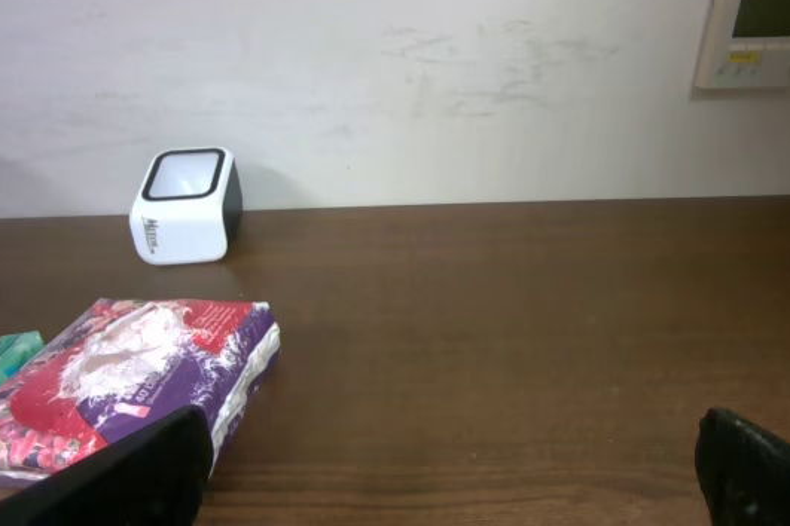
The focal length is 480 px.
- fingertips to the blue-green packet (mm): 345
